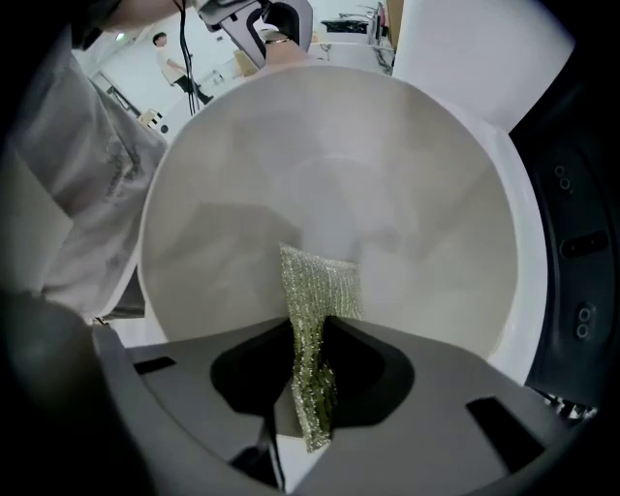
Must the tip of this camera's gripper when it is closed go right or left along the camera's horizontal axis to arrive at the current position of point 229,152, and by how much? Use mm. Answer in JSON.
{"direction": "left", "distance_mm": 93}

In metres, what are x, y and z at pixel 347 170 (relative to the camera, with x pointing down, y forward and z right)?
(-0.089, 0.159, 0.041)

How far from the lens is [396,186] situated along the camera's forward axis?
0.515ft

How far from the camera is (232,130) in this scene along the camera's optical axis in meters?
0.150

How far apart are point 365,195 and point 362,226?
38 mm

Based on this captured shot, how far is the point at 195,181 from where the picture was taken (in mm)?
138

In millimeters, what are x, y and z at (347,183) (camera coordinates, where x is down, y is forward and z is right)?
(-72, 157, 40)

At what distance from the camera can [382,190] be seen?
0.157 m

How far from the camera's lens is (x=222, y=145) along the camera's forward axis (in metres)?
0.147

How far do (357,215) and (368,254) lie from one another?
0.141 feet

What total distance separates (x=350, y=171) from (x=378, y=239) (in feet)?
0.280

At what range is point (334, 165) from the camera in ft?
0.518

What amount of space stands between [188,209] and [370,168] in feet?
0.713

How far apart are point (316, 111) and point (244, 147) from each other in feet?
0.335

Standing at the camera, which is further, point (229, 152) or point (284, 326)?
point (229, 152)

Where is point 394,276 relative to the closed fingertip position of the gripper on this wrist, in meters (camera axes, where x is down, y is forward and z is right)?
(-0.023, 0.028, 0.089)

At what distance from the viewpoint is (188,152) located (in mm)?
137

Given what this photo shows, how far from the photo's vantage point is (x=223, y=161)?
0.470 ft

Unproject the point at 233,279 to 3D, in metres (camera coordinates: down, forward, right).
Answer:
(0.031, 0.127, -0.074)

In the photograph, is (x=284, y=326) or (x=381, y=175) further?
(x=381, y=175)

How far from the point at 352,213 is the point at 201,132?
0.227 metres

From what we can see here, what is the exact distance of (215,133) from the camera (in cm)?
14.7

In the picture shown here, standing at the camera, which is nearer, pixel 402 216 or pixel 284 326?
pixel 284 326

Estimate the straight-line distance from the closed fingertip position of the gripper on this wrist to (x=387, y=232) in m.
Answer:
0.117
